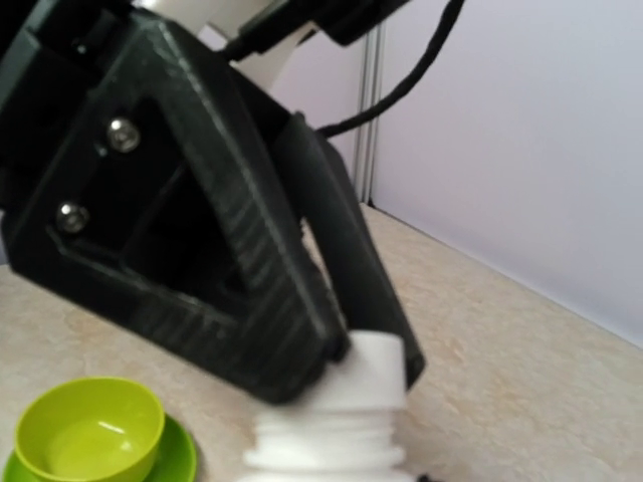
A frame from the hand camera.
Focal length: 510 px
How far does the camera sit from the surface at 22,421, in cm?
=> 34.2
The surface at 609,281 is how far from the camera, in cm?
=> 63.7
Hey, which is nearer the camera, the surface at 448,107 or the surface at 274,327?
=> surface at 274,327
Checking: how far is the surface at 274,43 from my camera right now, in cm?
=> 13.9
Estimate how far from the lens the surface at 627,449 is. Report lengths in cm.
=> 41.7
